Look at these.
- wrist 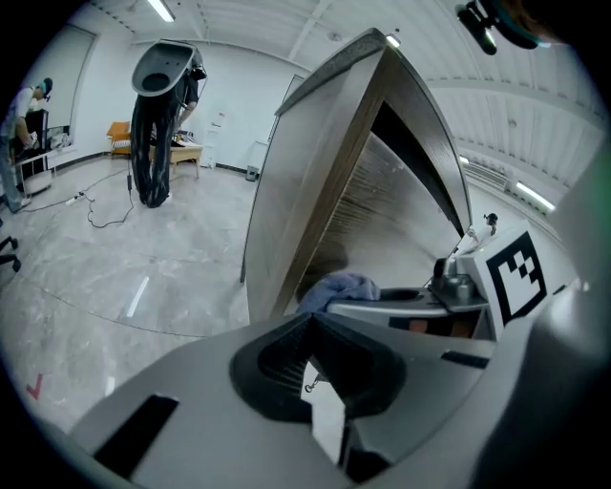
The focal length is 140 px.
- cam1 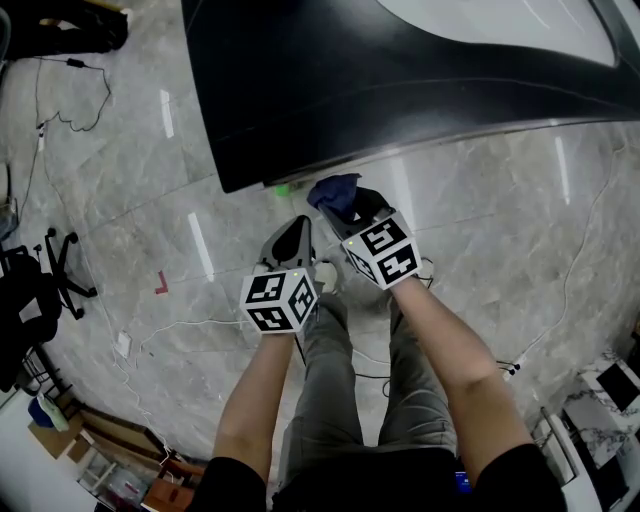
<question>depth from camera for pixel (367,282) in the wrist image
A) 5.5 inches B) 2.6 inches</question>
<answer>A</answer>
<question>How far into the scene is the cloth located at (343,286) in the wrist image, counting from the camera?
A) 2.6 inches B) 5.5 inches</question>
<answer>B</answer>
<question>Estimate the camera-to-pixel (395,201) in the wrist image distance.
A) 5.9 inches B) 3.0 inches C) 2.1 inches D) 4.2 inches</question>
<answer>A</answer>
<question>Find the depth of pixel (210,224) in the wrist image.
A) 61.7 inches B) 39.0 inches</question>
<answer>B</answer>
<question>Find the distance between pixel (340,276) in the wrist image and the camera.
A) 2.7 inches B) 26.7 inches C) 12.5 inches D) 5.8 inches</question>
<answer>D</answer>
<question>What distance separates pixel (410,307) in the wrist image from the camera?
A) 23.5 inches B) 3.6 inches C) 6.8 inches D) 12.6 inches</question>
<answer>B</answer>
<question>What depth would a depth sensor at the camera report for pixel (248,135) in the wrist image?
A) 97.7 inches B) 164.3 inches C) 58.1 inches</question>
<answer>A</answer>
